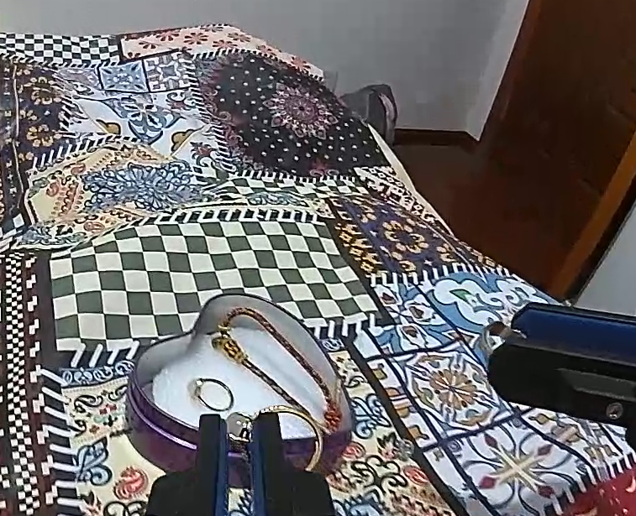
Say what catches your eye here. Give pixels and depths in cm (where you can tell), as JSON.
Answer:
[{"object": "purple heart-shaped tin", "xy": [157, 423], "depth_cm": 19.0}, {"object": "gold ring", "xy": [213, 391]}, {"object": "wooden door", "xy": [628, 12], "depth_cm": 146.5}, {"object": "thin gold bangle", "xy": [291, 410]}, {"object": "red-gold chain", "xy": [283, 347]}]

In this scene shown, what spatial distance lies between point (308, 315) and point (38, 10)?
4.132 ft

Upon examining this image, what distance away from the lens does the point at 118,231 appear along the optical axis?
0.314 metres

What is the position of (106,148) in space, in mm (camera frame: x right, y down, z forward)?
(-216, -118, 496)

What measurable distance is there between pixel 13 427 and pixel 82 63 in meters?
0.628

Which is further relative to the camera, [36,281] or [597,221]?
[597,221]

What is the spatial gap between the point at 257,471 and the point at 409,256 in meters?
0.330

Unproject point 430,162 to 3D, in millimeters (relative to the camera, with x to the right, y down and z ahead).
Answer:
(472, -398, 2089)

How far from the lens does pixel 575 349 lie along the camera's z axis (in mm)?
126

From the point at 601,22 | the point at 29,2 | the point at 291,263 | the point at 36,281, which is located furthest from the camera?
the point at 601,22

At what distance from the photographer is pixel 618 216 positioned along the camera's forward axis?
1.134 metres

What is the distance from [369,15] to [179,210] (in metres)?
1.555

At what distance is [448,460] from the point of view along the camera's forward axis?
0.820ft

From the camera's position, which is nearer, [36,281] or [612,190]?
[36,281]

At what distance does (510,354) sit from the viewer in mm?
134

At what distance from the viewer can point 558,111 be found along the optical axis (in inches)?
71.82

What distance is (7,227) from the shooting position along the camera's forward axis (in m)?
0.424

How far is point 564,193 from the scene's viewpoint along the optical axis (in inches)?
72.44
